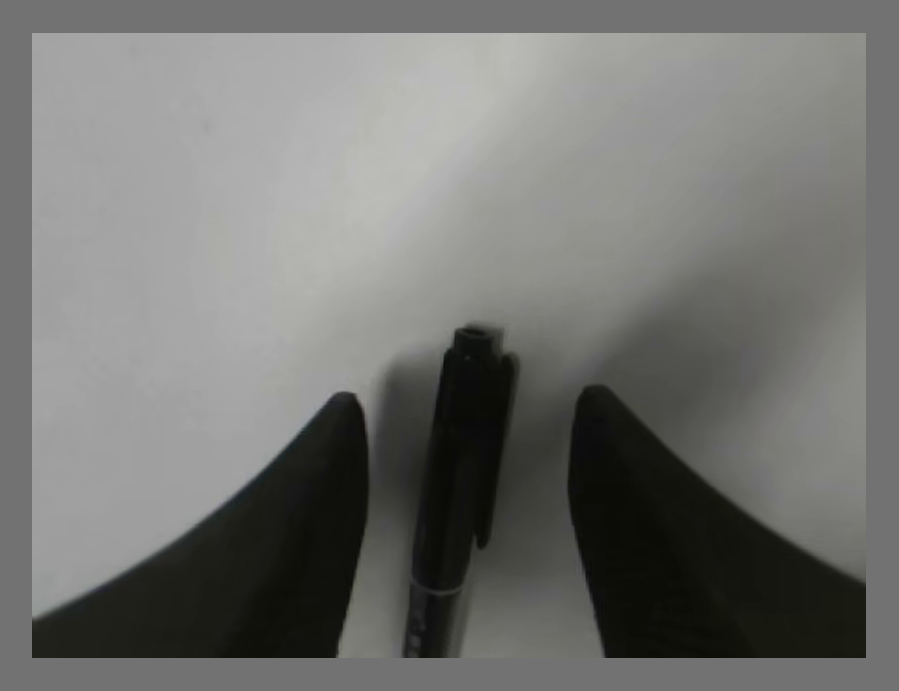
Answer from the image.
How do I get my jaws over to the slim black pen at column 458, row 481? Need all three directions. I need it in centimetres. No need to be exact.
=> left 0cm, down 1cm and forward 0cm
